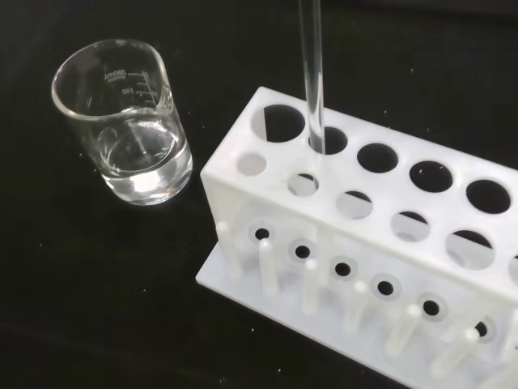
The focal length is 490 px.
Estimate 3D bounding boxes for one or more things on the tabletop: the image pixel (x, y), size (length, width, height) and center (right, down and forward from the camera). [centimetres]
clear glass beaker: [116, 96], [6.5, 6.4, 9.9], [-8.5, -4.3, 33.5] cm

